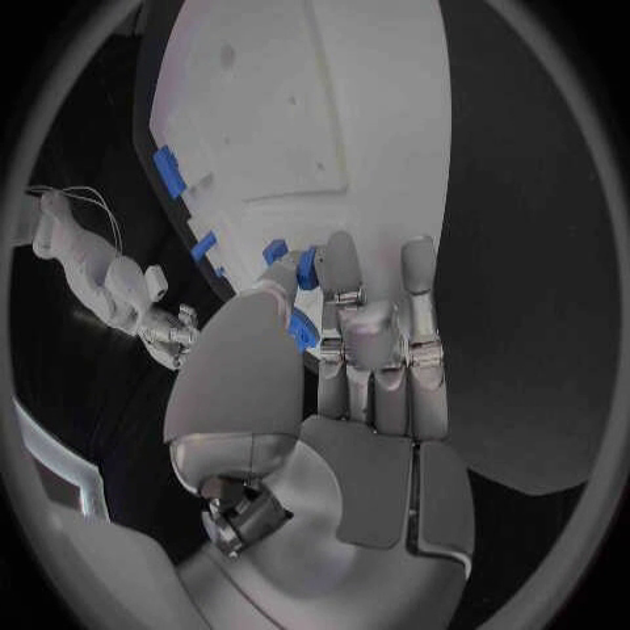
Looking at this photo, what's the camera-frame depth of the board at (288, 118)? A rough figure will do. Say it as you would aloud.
Seven centimetres.

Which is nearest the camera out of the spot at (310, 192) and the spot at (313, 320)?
The spot at (310, 192).

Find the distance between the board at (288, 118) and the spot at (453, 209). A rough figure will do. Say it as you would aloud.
Nine centimetres.

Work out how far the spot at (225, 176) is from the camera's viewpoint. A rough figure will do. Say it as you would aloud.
Thirteen centimetres.

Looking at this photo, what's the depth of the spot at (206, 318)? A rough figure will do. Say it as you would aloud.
One hundred two centimetres.

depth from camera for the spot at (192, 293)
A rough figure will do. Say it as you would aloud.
One hundred eight centimetres.

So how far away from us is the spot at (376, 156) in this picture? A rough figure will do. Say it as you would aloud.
Seven centimetres.

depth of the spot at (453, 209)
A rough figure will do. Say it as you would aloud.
Seven centimetres.

